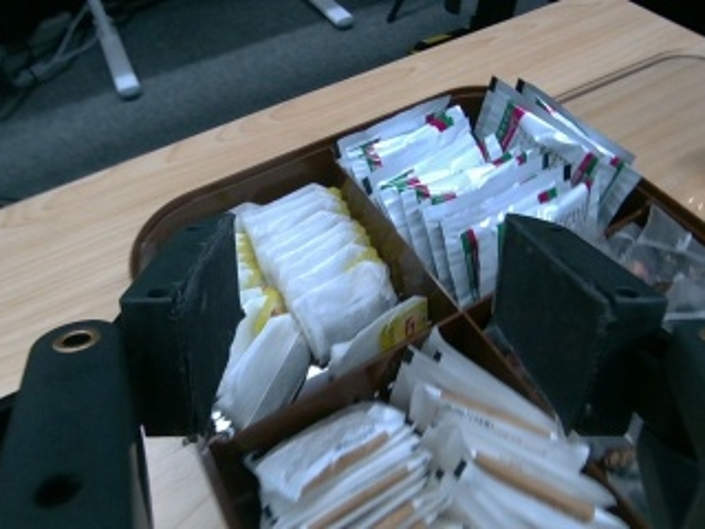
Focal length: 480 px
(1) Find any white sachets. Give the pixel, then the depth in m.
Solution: (313, 283), 0.248 m
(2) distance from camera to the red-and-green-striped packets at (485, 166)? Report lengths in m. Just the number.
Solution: 0.270
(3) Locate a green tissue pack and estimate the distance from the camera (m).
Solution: Not visible.
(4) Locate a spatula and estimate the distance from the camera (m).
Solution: Not in view.
